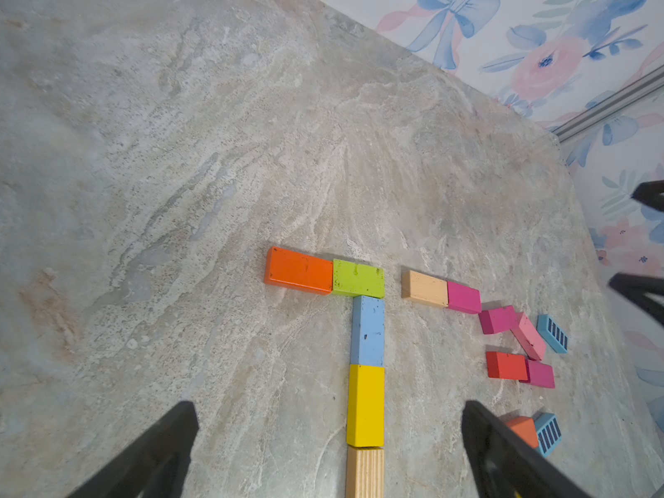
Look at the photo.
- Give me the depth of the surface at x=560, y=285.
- 0.500 meters
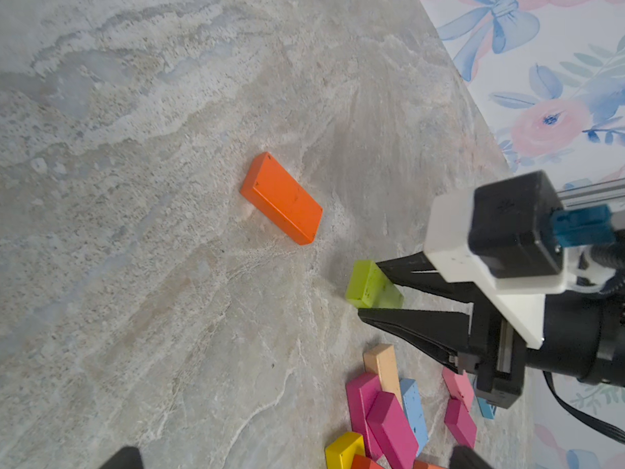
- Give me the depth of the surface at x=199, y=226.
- 0.199 meters
